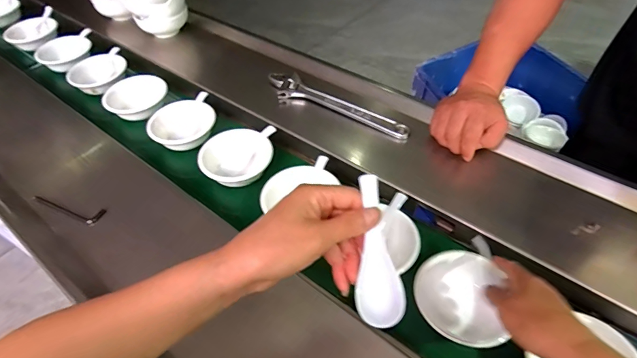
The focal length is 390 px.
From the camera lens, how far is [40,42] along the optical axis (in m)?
0.939

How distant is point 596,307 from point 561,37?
2.182m

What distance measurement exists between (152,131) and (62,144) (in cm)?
87.6

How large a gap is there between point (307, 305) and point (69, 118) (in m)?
1.099

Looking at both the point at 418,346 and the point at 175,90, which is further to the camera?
the point at 175,90

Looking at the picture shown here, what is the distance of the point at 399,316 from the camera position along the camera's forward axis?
0.305 meters

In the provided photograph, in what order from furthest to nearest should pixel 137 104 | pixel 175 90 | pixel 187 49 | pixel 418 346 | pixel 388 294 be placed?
pixel 187 49
pixel 175 90
pixel 137 104
pixel 418 346
pixel 388 294

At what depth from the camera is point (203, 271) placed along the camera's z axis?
28.3 cm

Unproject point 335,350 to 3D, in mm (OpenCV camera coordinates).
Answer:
(25, 248, 570)

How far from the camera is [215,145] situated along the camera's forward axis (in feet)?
2.131

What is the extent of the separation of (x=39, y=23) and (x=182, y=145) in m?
0.683

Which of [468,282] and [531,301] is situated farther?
[468,282]

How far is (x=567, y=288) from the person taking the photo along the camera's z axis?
0.542 m

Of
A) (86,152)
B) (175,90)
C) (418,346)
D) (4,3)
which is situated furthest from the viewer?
(86,152)

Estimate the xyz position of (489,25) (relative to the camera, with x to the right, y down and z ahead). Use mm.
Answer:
(266, -238, 611)

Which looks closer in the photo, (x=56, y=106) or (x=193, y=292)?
(x=193, y=292)

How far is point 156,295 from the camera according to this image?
0.922 feet

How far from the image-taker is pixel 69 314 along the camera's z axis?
29.3 centimetres

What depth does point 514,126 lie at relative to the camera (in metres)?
1.210

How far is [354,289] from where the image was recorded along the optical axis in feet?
1.038

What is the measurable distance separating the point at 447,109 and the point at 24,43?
99.6 cm

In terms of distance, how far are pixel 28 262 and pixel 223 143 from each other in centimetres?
146.5

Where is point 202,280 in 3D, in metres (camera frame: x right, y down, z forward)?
(-0.083, 0.072, 0.280)
